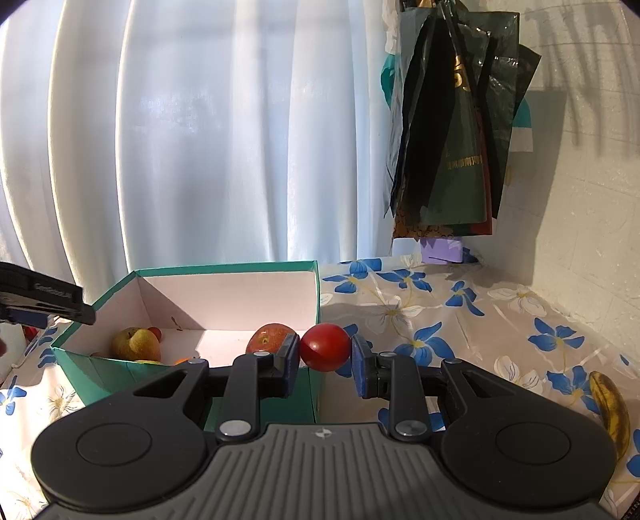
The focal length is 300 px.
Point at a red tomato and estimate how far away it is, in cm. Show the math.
Pixel: (325, 347)
Edge pixels: (325, 323), (325, 372)
Span in pixels = 372 − 323 = 49 px
Real span ≈ 2.2 cm
Distance = focal length × real span ÷ span in pixels = 300 × 2.2 ÷ 49 = 13.5 cm
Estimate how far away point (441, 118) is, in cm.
32.9
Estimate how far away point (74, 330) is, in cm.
24.8
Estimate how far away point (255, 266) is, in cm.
38.4
